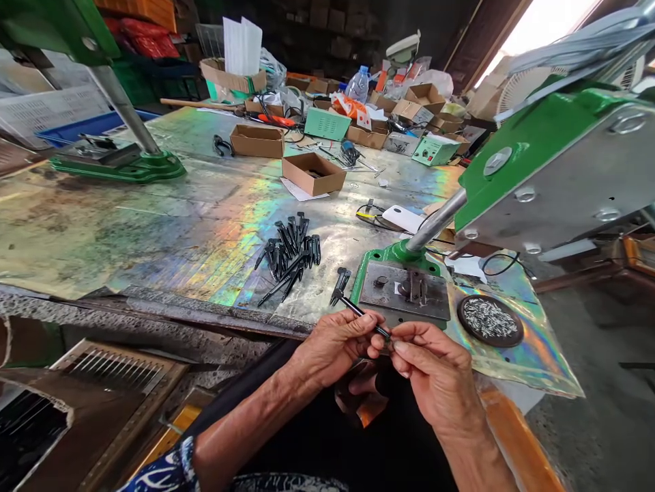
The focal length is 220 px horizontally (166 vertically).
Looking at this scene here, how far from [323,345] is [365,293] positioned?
15.6 centimetres

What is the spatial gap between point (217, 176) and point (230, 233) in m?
0.270

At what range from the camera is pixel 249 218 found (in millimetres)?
502

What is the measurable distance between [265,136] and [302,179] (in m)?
0.275

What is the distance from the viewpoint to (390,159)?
82.7cm

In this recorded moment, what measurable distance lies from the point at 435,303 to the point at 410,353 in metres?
0.183

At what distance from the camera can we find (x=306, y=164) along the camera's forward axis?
2.153 ft

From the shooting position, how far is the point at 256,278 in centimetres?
39.9

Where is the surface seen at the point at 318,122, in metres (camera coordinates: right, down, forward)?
(-0.033, -0.609, 0.802)

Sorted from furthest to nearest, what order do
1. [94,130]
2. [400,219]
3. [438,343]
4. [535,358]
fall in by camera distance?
[94,130] → [400,219] → [535,358] → [438,343]

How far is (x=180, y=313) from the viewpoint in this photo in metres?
0.346

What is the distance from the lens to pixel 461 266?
454mm

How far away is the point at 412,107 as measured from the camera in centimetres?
95.2

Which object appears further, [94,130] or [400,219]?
[94,130]

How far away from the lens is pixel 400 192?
668 mm

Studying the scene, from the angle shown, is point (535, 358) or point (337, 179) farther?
point (337, 179)

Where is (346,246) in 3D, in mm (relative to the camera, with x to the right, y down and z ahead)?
(43, 1, 481)

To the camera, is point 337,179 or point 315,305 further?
point 337,179

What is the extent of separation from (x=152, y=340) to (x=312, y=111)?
122.2 centimetres

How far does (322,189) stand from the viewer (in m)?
0.601

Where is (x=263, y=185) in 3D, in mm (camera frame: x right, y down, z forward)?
(-174, -220, 594)

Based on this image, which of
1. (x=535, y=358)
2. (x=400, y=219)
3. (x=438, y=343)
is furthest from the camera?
(x=400, y=219)

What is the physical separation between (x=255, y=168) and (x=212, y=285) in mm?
476
